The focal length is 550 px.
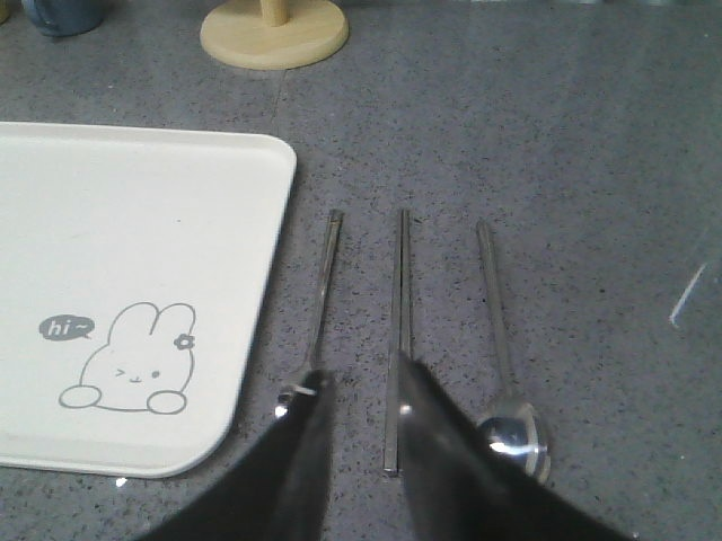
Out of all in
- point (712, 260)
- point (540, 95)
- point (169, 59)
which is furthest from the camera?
point (169, 59)

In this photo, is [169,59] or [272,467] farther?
[169,59]

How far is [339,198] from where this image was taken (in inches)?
16.01

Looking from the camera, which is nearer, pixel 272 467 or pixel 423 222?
pixel 272 467

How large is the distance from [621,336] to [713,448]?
0.071m

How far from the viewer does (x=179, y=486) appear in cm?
27.0

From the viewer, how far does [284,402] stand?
295 millimetres

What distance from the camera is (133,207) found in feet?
1.305

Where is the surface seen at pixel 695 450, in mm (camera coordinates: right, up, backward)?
(169, -96, -280)

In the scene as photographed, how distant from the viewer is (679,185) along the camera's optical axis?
0.413m

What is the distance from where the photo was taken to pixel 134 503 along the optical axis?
0.869ft

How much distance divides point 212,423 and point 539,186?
0.281 m

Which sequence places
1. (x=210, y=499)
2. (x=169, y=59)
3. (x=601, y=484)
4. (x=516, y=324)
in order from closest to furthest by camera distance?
(x=210, y=499), (x=601, y=484), (x=516, y=324), (x=169, y=59)

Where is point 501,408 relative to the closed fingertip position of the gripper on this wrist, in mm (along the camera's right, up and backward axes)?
(73, -48, -178)

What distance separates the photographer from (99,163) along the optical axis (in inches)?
16.96

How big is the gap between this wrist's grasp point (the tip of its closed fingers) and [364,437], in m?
0.179

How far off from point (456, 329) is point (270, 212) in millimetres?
156

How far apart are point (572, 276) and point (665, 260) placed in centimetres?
6.4

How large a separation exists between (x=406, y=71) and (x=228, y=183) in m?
0.217

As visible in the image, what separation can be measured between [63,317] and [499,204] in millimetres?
294

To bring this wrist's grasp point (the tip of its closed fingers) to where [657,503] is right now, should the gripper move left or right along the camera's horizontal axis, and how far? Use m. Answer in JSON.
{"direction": "right", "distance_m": 0.138}

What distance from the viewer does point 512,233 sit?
38.2 centimetres

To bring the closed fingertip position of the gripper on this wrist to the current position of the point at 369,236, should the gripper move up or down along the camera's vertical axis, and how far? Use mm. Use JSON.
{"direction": "up", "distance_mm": 47}

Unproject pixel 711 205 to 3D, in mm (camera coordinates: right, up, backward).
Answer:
(251, 37, -398)

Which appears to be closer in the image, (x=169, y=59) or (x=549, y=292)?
(x=549, y=292)

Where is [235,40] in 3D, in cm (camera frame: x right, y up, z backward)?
(-12.0, 21.3, -54.9)

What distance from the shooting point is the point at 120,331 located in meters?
0.327
